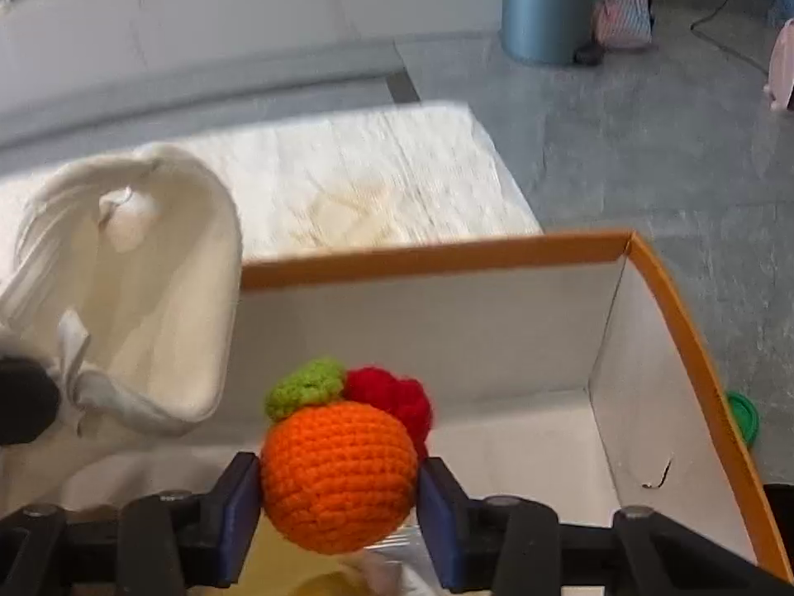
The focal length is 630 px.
Does the orange crocheted fruit at (x=343, y=462) fit in 3 inches of space side to side? (Y/N)
Answer:
Y
Distance of the orange crocheted fruit at (x=343, y=462) from the lens? Answer in a sentence.
Answer:
The orange crocheted fruit at (x=343, y=462) lies at roughly 4.8 inches from the camera.
